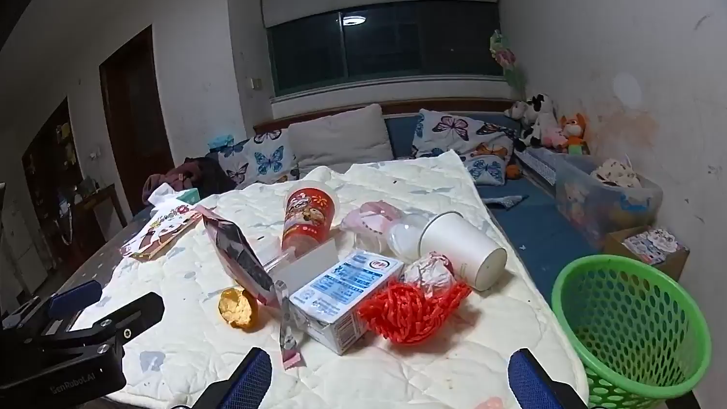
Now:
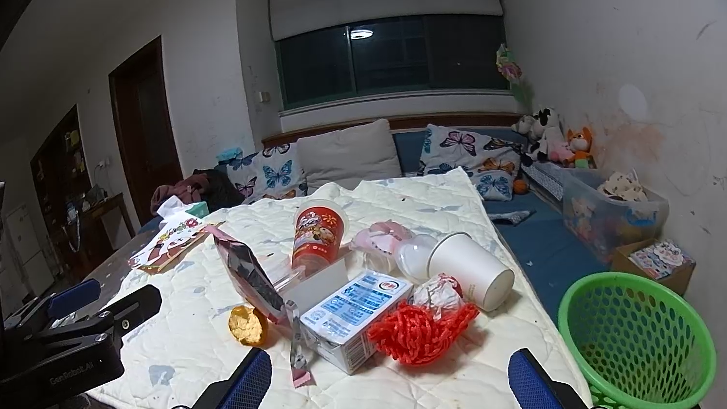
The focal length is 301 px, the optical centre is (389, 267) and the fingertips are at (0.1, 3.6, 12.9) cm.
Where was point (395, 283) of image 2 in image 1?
[386, 261]
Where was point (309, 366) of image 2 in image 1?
[298, 347]
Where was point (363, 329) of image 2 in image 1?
[352, 307]
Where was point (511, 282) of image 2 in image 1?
[504, 261]
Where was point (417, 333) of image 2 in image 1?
[408, 310]
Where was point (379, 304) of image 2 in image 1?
[369, 283]
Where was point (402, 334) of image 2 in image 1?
[392, 312]
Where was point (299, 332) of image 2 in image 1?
[288, 312]
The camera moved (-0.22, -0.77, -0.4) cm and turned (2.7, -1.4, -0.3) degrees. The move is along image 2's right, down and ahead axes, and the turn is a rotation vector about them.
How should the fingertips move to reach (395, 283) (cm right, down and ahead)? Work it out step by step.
Same point in image 1: (386, 261)
Lens distortion: small
Without the rotation = (386, 261) rotated by (-2.7, 1.4, 0.3) degrees = (393, 275)
Shift in y = 275 − 283 = -8 px, too small to triangulate
Depth ≈ 31.0 cm
Right of the camera = (x − centre x) × depth ÷ focal length = (395 − 389) × 31.0 ÷ 301 = 0.6 cm
Down from the camera = (y − centre y) × depth ÷ focal length = (283 − 267) × 31.0 ÷ 301 = 1.6 cm
Offset = (right, down, depth) − fingertips = (0.6, 1.6, 31.0) − (0.1, 3.6, 12.9) = (0.5, -2.0, 18.1) cm
Between the fingers? no
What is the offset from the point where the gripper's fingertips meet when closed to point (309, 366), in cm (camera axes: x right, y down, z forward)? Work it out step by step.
Same point in image 1: (298, 347)
Lens distortion: small
Without the rotation = (298, 347) rotated by (-2.7, 1.4, 0.3) degrees = (304, 361)
Shift in x = 304 − 309 = -5 px, too small to triangulate
Depth ≈ 27.5 cm
Right of the camera ≈ -7.8 cm
Down from the camera ≈ 9.7 cm
Offset = (right, down, depth) − fingertips = (-7.8, 9.7, 27.5) − (0.1, 3.6, 12.9) = (-7.9, 6.1, 14.6) cm
Between the fingers? no
